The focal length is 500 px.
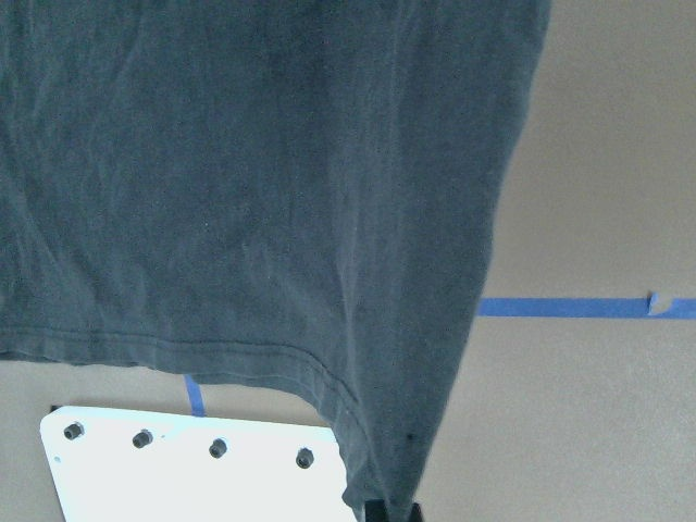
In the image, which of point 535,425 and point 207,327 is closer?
point 535,425

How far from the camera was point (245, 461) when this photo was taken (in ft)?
1.04

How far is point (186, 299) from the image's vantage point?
304 mm

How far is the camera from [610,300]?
23.8 centimetres

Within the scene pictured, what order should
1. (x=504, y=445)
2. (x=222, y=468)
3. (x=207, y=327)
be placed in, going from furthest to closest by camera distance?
(x=222, y=468)
(x=207, y=327)
(x=504, y=445)

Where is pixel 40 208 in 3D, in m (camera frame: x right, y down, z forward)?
(-0.198, -0.033, 0.322)

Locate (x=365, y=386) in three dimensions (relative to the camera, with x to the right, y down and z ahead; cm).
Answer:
(0.6, 4.6, 18.0)

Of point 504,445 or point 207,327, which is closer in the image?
point 504,445

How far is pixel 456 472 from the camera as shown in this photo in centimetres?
28.6

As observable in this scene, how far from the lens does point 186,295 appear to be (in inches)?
11.94

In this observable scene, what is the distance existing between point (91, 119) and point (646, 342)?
0.32 metres

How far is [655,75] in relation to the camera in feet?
0.69

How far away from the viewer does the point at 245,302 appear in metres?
0.29

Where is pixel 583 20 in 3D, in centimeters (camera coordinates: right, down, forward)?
(10.0, -10.3, 21.5)

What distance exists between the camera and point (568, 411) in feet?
0.85

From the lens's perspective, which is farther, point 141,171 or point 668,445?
point 141,171

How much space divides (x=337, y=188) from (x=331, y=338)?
0.08 metres

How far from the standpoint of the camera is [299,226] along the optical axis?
27.4cm

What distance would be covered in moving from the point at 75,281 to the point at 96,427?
0.346ft

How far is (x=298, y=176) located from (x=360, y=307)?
0.10 m

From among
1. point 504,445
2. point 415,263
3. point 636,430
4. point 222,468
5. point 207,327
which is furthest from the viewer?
point 222,468

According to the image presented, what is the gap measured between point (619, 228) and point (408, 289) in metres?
0.11

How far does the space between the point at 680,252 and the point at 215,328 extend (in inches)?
9.66
